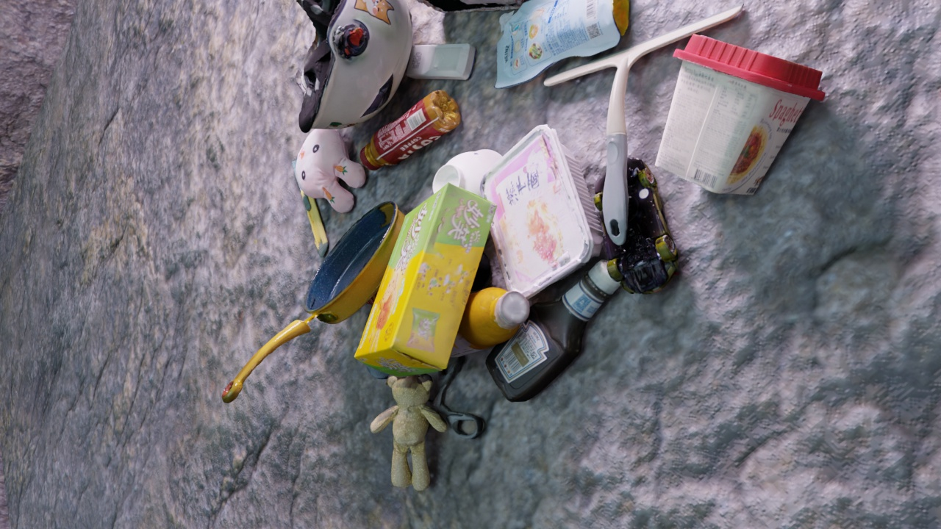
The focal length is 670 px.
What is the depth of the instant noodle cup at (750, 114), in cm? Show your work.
Edge pixels: (673, 53), (823, 98)
Actual size across the line of sight ≈ 14.7 cm
Size in pixels = √((823 - 673)² + (98 - 53)²) = 157 px
Distance from the camera = focal length × actual size / size in pixels = 670 × 14.7 / 157 = 62.7 cm
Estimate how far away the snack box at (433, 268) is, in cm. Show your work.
Edge pixels: (462, 189), (395, 376)
Actual size across the line of sight ≈ 24.0 cm
Size in pixels = √((462 - 395)² + (376 - 189)²) = 199 px
Distance from the camera = focal length × actual size / size in pixels = 670 × 24.0 / 199 = 80.8 cm
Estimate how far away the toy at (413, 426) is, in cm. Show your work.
Edge pixels: (427, 376), (393, 485)
Actual size across the line of sight ≈ 15.2 cm
Size in pixels = √((427 - 393)² + (485 - 376)²) = 114 px
Distance from the camera = focal length × actual size / size in pixels = 670 × 15.2 / 114 = 89.3 cm
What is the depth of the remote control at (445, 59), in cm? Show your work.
Edge pixels: (409, 60), (474, 62)
Actual size across the line of sight ≈ 9.5 cm
Size in pixels = √((474 - 409)² + (62 - 60)²) = 65 px
Distance from the camera = focal length × actual size / size in pixels = 670 × 9.5 / 65 = 97.9 cm
